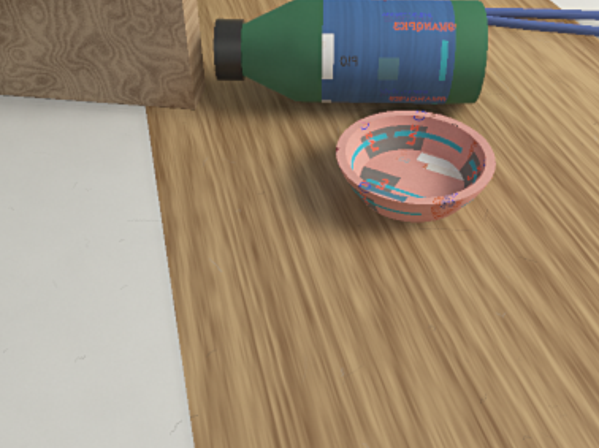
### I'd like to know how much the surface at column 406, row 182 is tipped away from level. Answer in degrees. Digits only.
0

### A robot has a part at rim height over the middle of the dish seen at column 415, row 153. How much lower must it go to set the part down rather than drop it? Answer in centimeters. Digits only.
1.4

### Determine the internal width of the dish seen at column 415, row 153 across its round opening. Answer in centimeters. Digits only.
5.9

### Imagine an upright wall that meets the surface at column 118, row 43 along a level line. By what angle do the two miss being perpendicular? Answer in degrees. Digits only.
90

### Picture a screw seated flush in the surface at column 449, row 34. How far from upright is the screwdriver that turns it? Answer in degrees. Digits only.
43

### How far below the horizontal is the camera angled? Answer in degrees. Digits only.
42

